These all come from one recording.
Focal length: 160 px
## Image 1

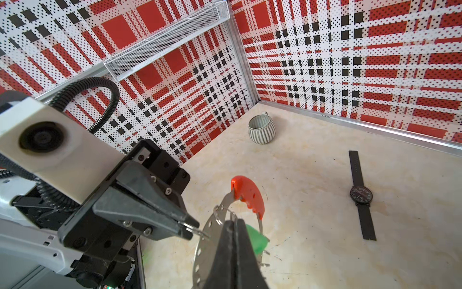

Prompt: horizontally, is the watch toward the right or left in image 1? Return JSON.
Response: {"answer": "right"}

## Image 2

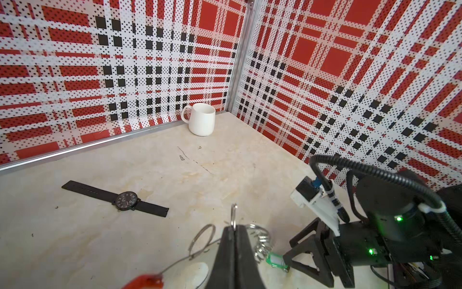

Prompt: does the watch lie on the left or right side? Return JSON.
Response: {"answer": "left"}

